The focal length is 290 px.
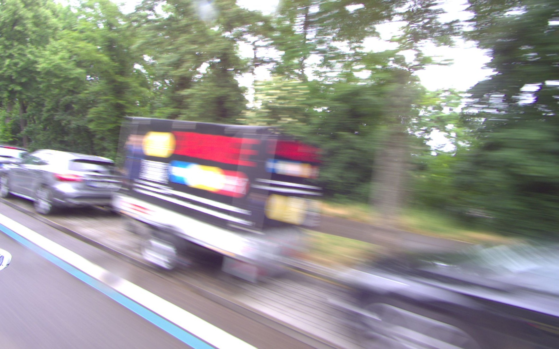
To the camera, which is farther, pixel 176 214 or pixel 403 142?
pixel 403 142

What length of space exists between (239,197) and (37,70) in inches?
876

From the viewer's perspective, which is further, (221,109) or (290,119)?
(221,109)

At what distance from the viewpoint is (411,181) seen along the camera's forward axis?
35.4ft

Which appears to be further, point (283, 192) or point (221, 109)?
point (221, 109)

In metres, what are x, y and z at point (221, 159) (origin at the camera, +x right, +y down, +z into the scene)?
(-0.79, -0.29, 3.84)

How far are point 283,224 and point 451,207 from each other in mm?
13512

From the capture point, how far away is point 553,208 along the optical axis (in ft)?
26.2

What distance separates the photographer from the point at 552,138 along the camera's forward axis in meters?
8.58

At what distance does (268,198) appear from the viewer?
3.74 metres

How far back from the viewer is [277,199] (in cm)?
388

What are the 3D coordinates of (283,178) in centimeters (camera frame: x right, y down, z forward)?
(4, -6, 396)

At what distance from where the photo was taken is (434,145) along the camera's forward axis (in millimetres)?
41898

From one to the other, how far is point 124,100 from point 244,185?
21.1 m

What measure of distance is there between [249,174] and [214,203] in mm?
667

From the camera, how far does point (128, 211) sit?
4.94m

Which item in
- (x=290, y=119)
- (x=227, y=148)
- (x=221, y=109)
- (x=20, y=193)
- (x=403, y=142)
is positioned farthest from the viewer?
(x=221, y=109)

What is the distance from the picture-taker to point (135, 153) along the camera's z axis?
4973 mm

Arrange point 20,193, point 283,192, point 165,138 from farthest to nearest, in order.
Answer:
point 20,193 → point 165,138 → point 283,192

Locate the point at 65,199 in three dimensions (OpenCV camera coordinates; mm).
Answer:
(-4820, 366, 6446)

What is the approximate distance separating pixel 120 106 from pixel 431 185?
21048mm

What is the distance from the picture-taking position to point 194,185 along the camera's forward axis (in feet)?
13.4

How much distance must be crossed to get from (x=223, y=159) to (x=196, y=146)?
647 millimetres
